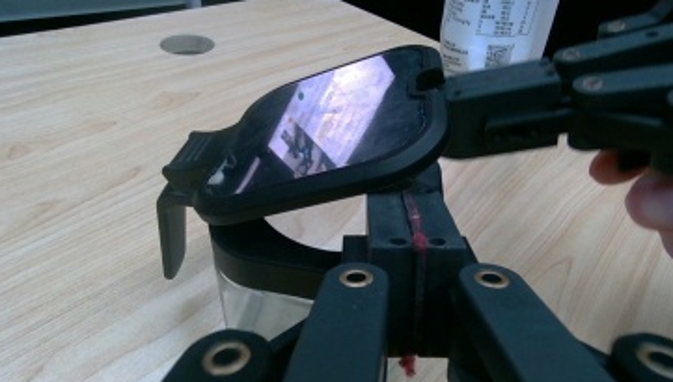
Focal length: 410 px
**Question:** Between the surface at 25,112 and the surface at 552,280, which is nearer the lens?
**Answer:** surface at 552,280

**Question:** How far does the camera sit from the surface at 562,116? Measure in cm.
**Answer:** 11.0

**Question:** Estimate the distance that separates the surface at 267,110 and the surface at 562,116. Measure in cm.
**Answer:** 9.1

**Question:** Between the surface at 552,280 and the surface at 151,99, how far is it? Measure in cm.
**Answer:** 30.8

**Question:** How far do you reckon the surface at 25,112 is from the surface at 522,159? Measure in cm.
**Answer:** 36.5

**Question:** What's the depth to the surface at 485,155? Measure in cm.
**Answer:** 12.3

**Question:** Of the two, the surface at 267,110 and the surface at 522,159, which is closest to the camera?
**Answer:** surface at 267,110

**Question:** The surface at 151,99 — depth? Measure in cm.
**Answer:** 32.1

